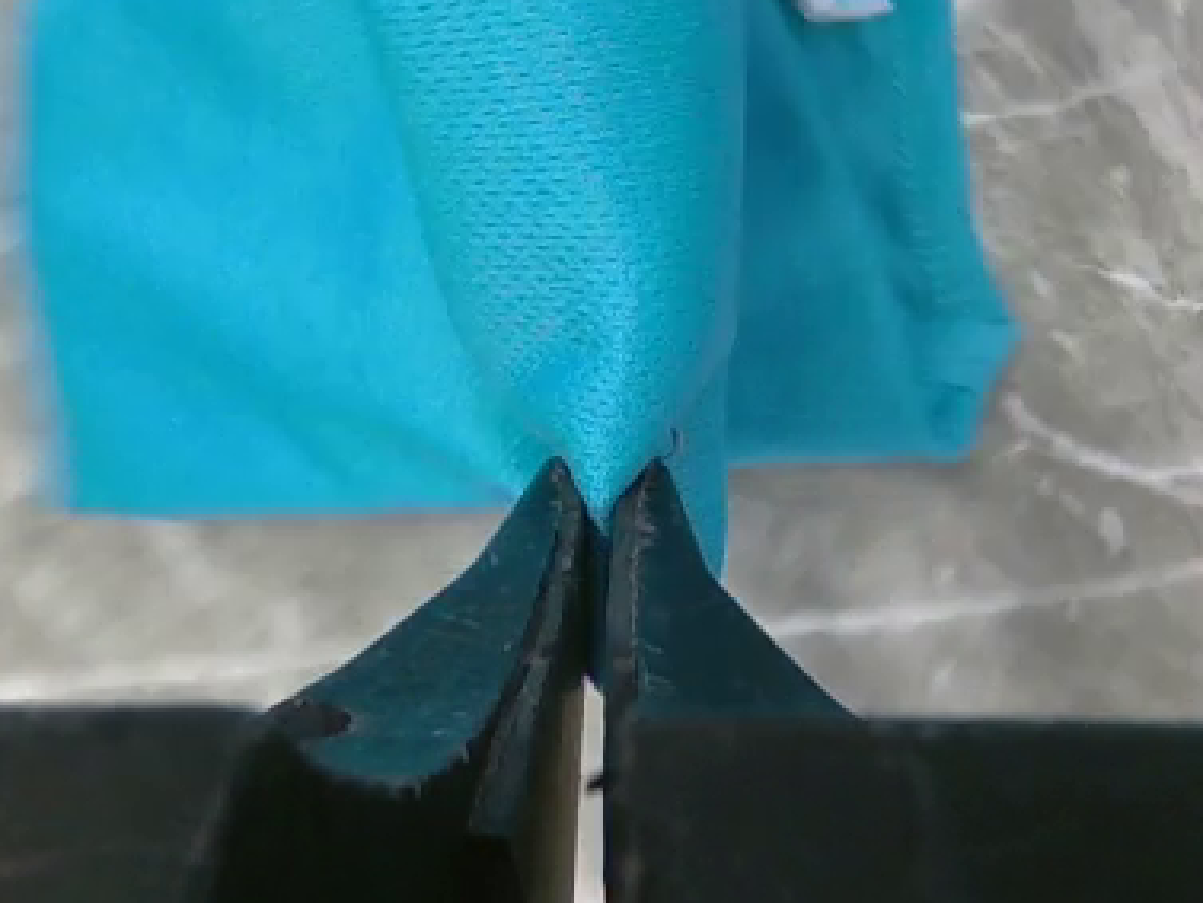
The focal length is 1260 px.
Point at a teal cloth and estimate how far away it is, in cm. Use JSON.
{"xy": [451, 157], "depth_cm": 13.4}
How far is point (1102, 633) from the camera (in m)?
0.256
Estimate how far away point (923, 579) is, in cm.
25.9
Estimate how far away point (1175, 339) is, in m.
0.246
